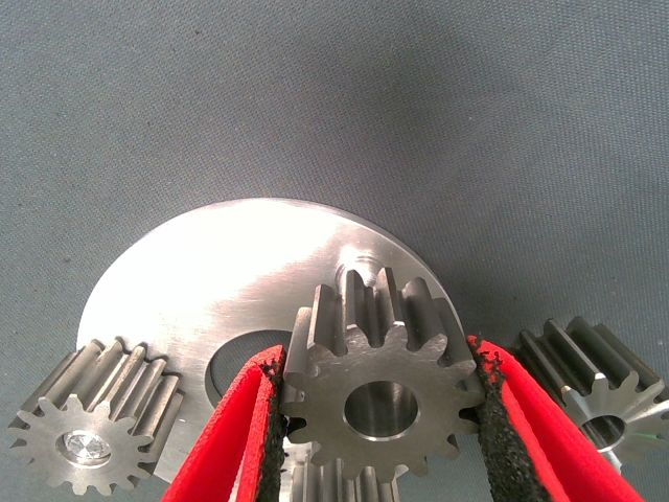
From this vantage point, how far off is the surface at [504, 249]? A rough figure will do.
134 mm.
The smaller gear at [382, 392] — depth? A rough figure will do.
88 mm.
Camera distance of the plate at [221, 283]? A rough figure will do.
126 mm.
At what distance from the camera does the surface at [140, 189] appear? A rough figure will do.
121 mm.
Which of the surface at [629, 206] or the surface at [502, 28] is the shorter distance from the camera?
The surface at [502, 28].
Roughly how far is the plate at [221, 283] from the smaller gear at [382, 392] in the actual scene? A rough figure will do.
64 mm.
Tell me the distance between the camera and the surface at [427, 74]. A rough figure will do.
111 mm.
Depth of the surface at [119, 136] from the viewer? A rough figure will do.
114 mm.
